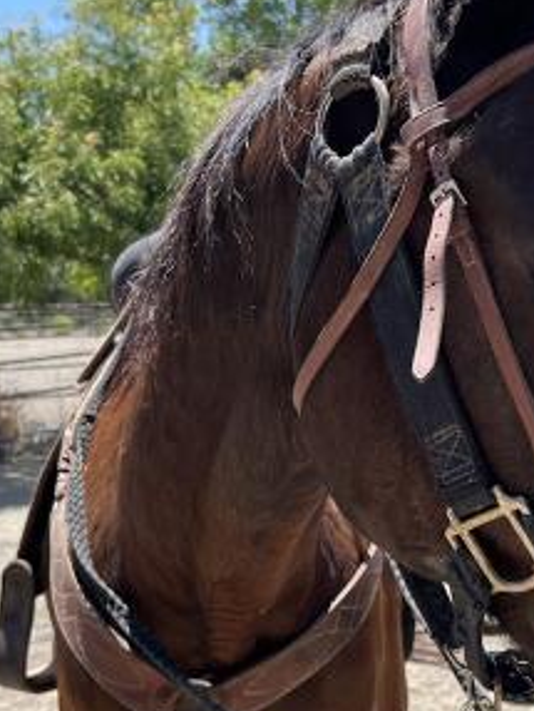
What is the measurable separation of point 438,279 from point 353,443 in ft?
0.80

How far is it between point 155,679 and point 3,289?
1026 cm

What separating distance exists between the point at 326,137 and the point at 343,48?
0.42 ft

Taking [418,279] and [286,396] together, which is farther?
[286,396]

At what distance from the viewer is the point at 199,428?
1705 millimetres

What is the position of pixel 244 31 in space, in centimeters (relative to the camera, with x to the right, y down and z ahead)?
(-33, -507, 1788)

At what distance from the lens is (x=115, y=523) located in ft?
6.30

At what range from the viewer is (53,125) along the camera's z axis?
1168 centimetres

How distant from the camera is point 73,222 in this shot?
1114cm

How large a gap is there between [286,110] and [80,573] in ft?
2.94

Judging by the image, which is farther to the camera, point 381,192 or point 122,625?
point 122,625

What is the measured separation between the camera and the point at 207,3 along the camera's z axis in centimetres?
1843

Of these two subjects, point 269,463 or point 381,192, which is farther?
point 269,463

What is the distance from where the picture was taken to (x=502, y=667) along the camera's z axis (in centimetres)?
129

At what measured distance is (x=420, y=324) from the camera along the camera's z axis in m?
1.17

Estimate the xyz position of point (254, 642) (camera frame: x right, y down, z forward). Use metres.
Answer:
(-0.02, 0.51, 1.88)

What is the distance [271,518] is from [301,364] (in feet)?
1.34

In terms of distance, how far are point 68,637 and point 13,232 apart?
32.3 feet

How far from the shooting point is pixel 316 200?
1361mm

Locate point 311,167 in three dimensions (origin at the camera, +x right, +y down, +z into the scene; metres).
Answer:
(0.06, -0.23, 1.37)

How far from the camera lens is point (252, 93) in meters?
1.64

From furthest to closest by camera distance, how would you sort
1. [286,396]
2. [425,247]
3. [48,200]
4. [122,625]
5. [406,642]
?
[48,200] → [406,642] → [122,625] → [286,396] → [425,247]

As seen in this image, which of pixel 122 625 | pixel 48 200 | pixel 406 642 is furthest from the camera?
pixel 48 200
